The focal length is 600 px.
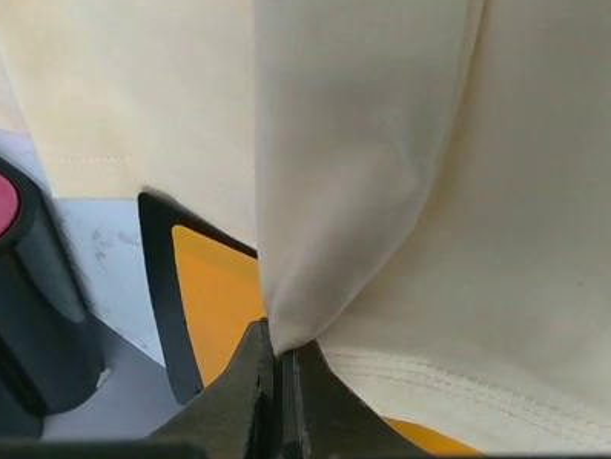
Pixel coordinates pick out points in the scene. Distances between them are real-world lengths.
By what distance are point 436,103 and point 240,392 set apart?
0.221 ft

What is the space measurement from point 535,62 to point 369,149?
38 mm

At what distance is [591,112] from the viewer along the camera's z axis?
105 millimetres

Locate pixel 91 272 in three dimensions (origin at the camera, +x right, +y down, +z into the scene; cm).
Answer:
(-12.4, 2.5, 34.2)

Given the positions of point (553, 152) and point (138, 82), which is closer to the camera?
point (553, 152)

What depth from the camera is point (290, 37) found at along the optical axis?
12.7 cm

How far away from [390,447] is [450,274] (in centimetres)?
8.0

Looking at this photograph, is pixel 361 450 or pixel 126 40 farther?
pixel 126 40

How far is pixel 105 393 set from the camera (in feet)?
1.40

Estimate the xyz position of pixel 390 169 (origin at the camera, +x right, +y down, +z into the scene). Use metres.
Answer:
(0.018, -0.013, 0.131)

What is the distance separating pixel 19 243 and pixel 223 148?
6.11 inches

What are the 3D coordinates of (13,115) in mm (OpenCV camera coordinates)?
(-125, -49, 254)

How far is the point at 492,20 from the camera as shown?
10.5cm

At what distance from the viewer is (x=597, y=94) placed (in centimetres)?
10.3

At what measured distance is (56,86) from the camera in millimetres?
217

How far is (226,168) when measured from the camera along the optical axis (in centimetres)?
18.5

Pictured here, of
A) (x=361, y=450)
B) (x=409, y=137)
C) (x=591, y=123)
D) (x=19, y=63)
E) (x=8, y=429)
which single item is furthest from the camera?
(x=8, y=429)

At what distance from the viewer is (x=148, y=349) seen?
0.37m

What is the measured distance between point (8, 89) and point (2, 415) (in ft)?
0.69

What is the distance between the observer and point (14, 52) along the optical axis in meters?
0.22

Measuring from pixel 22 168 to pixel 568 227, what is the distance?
26.5cm

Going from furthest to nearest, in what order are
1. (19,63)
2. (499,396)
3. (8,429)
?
(8,429) → (19,63) → (499,396)

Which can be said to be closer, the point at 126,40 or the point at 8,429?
the point at 126,40
